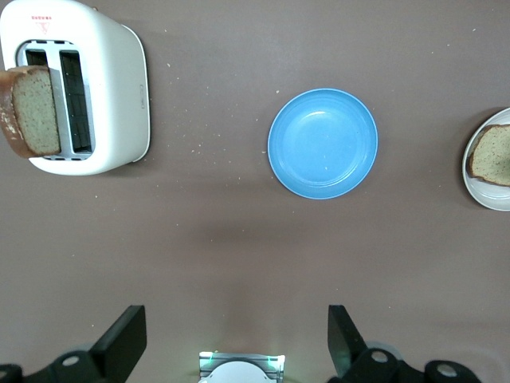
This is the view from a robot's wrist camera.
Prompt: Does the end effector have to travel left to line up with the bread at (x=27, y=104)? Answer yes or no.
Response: Yes.

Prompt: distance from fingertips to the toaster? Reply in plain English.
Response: From the fingertips, the distance to the toaster comes to 38 centimetres.

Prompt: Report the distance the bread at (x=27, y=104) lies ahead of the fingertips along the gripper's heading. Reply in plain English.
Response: Counting only the direction the gripper points, the bread at (x=27, y=104) is ahead of the jaw tips by 20 centimetres.

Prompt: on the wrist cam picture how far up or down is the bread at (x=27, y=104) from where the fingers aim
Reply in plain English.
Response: Aligning the fingers with the bread at (x=27, y=104), as seen in the wrist camera, takes a vertical move of 15 centimetres up.

